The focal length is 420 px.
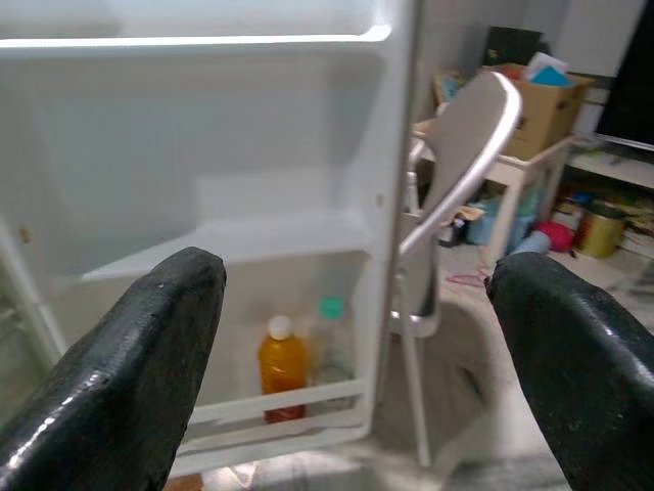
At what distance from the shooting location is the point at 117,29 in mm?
343

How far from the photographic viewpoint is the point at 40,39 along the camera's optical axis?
0.302 m

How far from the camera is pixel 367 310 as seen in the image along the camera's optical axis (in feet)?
1.702

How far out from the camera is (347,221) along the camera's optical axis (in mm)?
478

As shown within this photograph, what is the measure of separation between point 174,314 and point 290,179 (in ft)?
1.320

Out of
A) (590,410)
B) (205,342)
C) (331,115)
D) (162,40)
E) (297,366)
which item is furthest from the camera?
(297,366)

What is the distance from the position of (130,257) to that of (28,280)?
9.0cm

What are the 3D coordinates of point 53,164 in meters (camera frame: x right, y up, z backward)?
(-0.258, 0.075, -0.391)

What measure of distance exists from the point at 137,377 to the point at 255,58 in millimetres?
327

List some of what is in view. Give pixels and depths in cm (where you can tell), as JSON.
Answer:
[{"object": "clear bottle", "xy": [330, 343]}, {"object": "orange bottle", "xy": [282, 367], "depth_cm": 55.4}]

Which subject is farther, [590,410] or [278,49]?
[278,49]

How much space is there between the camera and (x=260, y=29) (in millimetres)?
370

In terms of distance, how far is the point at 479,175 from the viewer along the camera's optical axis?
1.788 feet

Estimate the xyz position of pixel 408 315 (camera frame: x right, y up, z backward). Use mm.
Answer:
(138, -121, -682)

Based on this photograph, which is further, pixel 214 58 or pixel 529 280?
pixel 214 58

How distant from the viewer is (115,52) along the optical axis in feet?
1.002

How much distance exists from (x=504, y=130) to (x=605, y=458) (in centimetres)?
56.6

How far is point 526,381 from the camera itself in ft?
0.279
